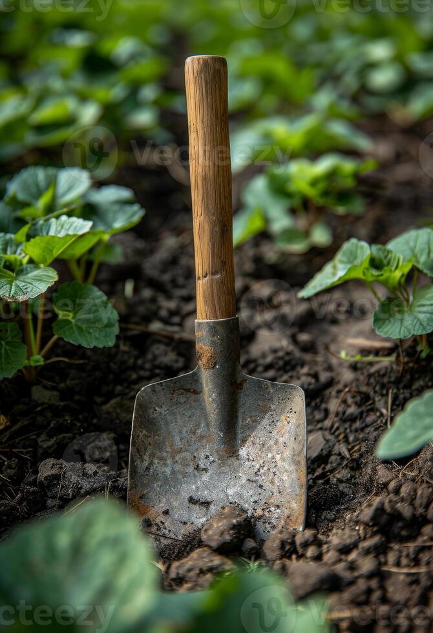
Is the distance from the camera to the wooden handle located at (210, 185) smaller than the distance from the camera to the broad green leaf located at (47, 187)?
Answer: yes
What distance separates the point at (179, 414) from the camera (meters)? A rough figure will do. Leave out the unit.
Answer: 0.63
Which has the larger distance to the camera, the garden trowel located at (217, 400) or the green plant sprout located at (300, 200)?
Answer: green plant sprout
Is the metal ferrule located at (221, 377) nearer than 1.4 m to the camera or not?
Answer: yes
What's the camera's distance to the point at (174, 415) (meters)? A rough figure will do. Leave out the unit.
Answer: 0.63
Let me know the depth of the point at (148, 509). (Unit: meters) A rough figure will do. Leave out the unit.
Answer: 0.60
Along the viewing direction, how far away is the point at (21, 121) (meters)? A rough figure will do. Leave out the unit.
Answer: 0.89
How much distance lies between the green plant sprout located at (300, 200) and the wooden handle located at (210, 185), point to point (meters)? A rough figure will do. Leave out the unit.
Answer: 0.25
